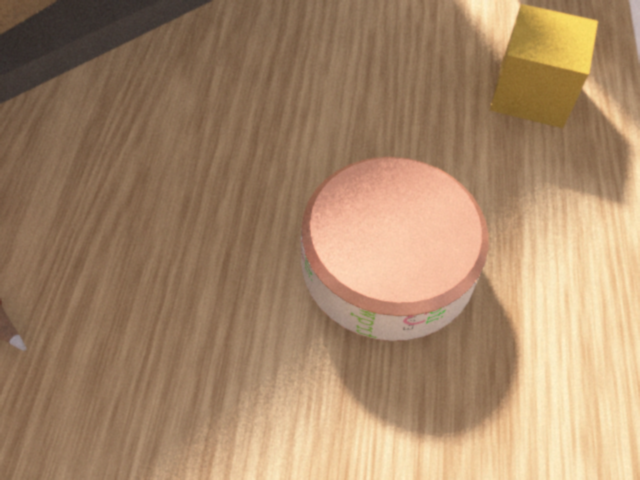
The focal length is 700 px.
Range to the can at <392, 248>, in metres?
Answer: about 0.309 meters
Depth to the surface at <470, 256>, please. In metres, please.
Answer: about 0.308 meters
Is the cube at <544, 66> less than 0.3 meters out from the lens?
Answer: no
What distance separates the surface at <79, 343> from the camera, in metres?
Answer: about 0.320 meters
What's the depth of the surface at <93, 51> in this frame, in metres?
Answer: about 0.412 meters
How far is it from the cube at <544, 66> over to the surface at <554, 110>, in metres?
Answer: about 0.031 meters
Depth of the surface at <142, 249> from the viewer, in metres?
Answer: about 0.347 meters
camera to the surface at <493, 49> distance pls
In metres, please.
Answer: about 0.427 meters
